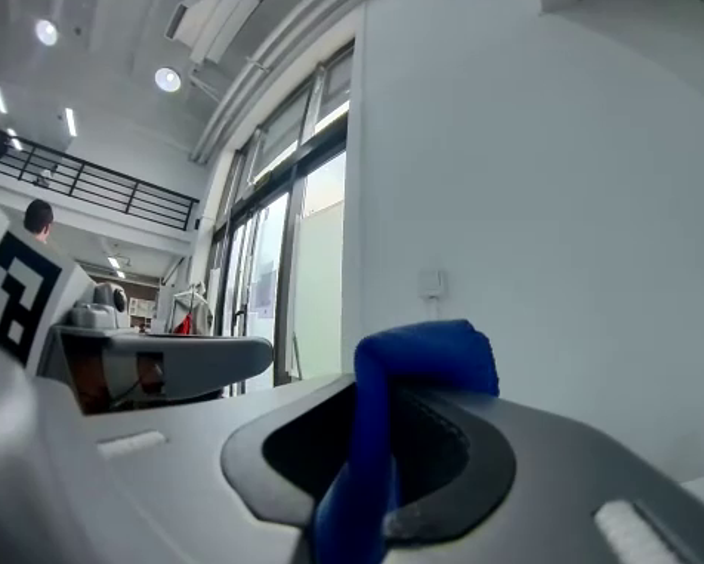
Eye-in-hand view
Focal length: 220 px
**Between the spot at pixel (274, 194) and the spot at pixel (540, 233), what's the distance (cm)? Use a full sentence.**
The distance from the spot at pixel (274, 194) to the spot at pixel (540, 233) is 229.2 cm.

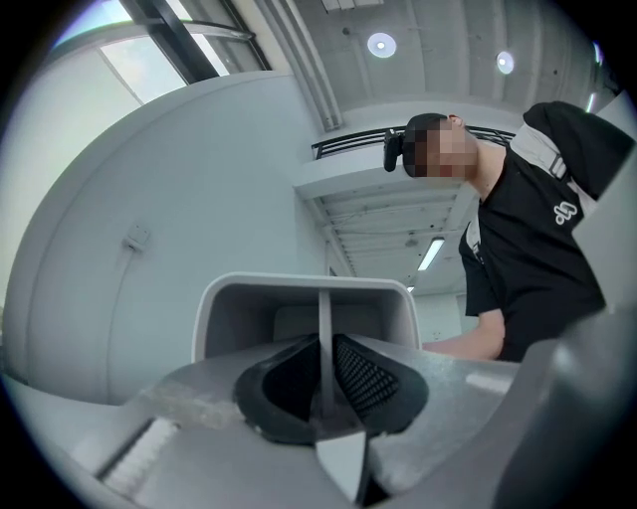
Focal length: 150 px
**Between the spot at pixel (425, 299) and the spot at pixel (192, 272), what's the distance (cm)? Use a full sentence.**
The distance from the spot at pixel (425, 299) to the spot at pixel (192, 272) is 495.7 cm.

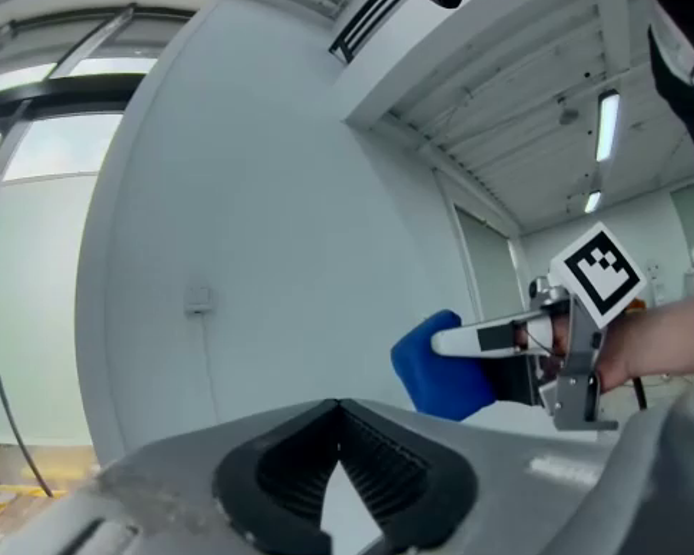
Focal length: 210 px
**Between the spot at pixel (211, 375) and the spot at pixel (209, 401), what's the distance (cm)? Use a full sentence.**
The distance from the spot at pixel (211, 375) to the spot at pixel (209, 401) is 7.6 cm.

